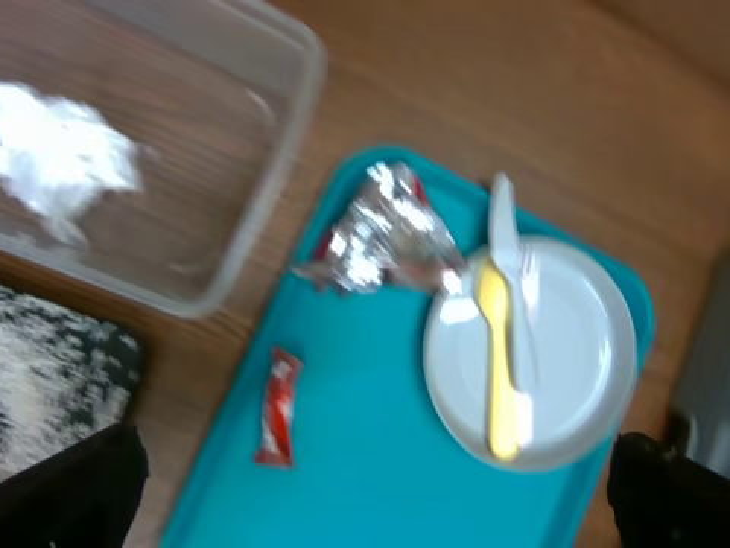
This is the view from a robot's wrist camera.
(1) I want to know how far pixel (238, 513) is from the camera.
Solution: 0.370 m
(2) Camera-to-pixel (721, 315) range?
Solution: 0.426 m
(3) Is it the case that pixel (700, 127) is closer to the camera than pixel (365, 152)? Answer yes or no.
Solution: no
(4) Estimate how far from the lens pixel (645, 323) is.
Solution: 0.419 m
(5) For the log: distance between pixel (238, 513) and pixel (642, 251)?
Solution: 0.406 m
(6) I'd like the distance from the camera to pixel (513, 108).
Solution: 0.419 m
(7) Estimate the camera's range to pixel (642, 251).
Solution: 0.439 m
